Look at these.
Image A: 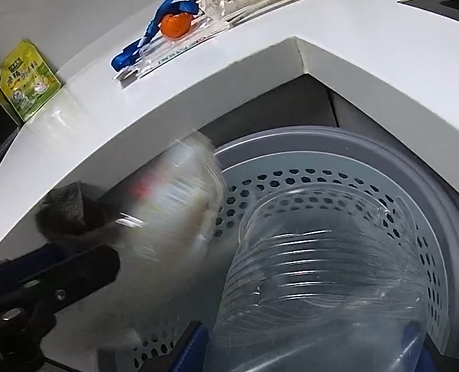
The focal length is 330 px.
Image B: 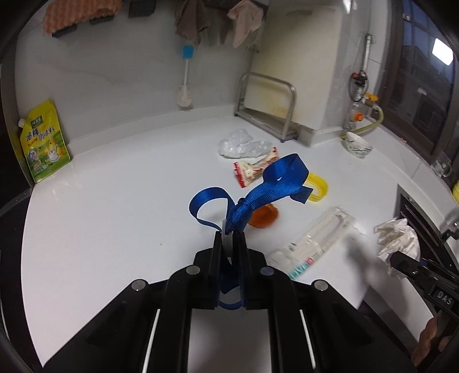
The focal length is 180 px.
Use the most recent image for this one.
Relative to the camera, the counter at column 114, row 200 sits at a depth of 24.4 cm.
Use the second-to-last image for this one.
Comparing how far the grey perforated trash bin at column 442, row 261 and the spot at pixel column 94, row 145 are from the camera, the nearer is the grey perforated trash bin at column 442, row 261.
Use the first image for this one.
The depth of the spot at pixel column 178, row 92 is 24.0 cm.
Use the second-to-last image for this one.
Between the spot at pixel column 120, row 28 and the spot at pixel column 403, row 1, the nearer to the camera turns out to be the spot at pixel column 403, row 1.
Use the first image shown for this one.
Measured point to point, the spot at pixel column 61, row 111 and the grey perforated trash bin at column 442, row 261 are 51.5 cm apart.
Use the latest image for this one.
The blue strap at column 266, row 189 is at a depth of 11.5 cm.
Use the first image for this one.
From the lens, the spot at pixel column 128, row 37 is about 67.1 cm away.
